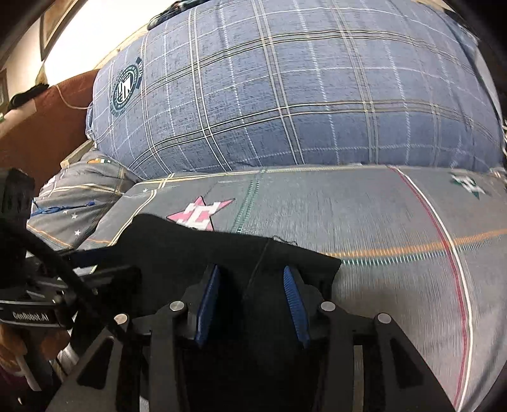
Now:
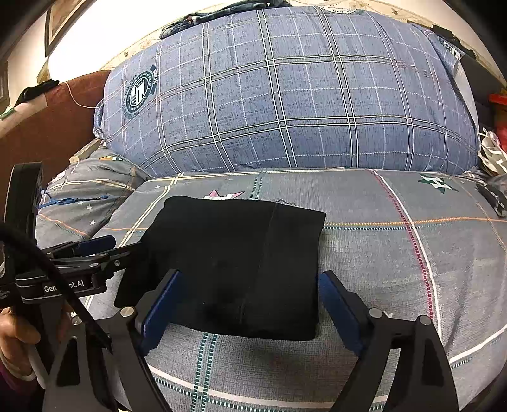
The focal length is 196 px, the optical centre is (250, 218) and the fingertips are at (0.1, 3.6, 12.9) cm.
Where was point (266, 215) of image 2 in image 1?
[255, 251]
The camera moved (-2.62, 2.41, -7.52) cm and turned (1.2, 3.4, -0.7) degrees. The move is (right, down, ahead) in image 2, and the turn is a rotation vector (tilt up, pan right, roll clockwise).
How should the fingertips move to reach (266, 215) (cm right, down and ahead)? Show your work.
Match in image 1: (255, 251)
Lens distortion: small
Corrected for the turn = (255, 251) rotated by (-1.2, -3.4, 0.7) degrees = (243, 255)
Shift in y = 255 − 215 = 40 px
Pixels from centre = 255 − 218 = 37 px
Depth = (focal length × move down − pixels from centre × move ahead) ÷ shift = (196 × 2.41 − 37 × (-7.52)) ÷ 40 = (472.36 − (-278.24)) ÷ 40 = 750.6 ÷ 40 = 18.8 cm
Right of the camera = (x − centre x) × depth ÷ focal length = (266 − 250) × 18.8 ÷ 196 = 1.5 cm
Down from the camera = (y − centre y) × depth ÷ focal length = (215 − 218) × 18.8 ÷ 196 = -0.3 cm
From the fingertips = (right, down, depth) − fingertips = (1.5, -0.3, 18.8) − (0.1, 3.6, 12.9) = (1.4, -3.9, 5.9) cm
Between the fingers? no
